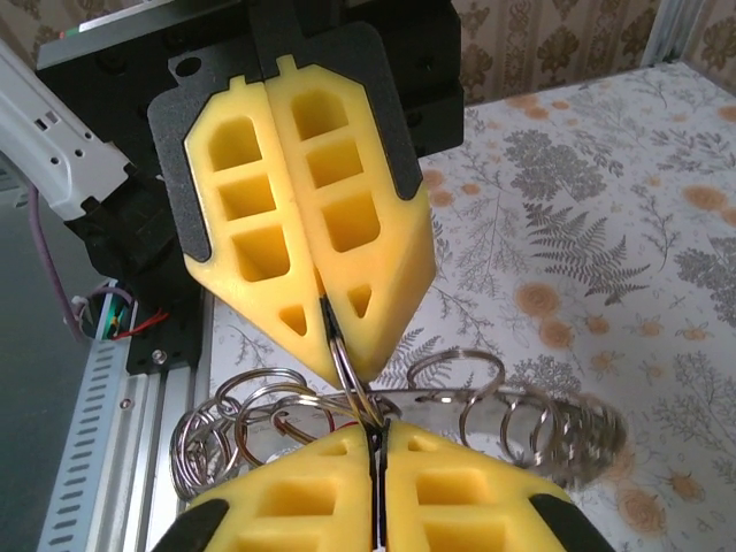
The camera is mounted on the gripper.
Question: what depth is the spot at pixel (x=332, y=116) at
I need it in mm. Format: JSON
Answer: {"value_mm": 96}

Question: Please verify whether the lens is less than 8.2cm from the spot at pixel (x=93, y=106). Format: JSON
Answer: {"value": false}

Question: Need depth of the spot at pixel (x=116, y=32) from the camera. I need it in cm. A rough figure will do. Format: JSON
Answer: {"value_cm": 10}

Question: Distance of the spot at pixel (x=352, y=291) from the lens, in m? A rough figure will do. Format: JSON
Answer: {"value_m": 0.09}

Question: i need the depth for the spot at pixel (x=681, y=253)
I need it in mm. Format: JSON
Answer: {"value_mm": 443}

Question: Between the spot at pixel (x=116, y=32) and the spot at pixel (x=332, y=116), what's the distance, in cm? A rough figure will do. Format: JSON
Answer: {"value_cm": 6}

